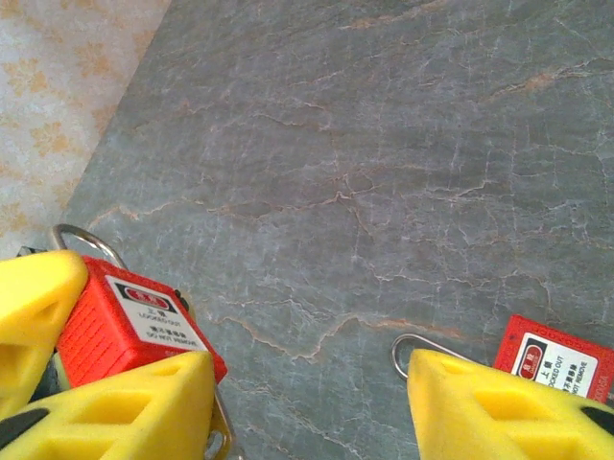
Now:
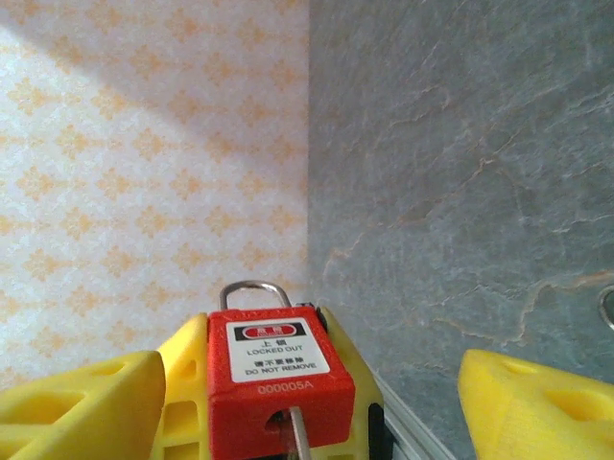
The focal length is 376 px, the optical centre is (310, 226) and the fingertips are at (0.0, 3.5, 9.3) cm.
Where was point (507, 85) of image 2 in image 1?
[387, 144]
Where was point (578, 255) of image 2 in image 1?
[389, 302]
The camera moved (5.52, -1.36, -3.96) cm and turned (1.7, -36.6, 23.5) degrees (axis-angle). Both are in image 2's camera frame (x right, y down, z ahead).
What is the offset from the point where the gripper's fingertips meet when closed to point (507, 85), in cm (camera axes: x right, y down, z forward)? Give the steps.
Match in image 1: (387, 144)
Lens distortion: small
Without the rotation = (387, 144) rotated by (-1.7, 36.6, -23.5) degrees = (651, 30)
Parallax in x = 651 - 507 = 144 px
Pixels from centre = 651 - 310 = 341 px
Depth = (focal length · move right - pixels from centre · move ahead) / parallax = (376 · 5.52 - 341 · (-3.96)) / 144 = (2075.52 - (-1350.36)) / 144 = 3425.88 / 144 = 23.8 cm
Right of the camera ≈ 12.6 cm
Down from the camera ≈ -9.0 cm
From the fingertips = (right, down, depth) - fingertips = (12.6, -9.0, 23.8) - (0.0, 3.5, 9.3) = (12.6, -12.5, 14.5) cm
If I closed now, would that point be between the fingertips? no
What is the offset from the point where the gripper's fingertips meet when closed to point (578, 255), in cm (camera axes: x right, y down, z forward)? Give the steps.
Match in image 1: (389, 302)
Lens distortion: small
Without the rotation = (389, 302) rotated by (-1.7, 36.6, -23.5) degrees = (776, 231)
Parallax in x = 776 - 578 = 198 px
Pixels from centre = 776 - 310 = 466 px
Depth = (focal length · move right - pixels from centre · move ahead) / parallax = (376 · 5.52 - 466 · (-3.96)) / 198 = (2075.52 - (-1845.36)) / 198 = 3920.88 / 198 = 19.8 cm
Right of the camera ≈ 14.3 cm
Down from the camera ≈ 1.5 cm
From the fingertips = (right, down, depth) - fingertips = (14.3, 1.5, 19.8) - (0.0, 3.5, 9.3) = (14.3, -2.0, 10.5) cm
If I closed now, would that point be between the fingertips? no
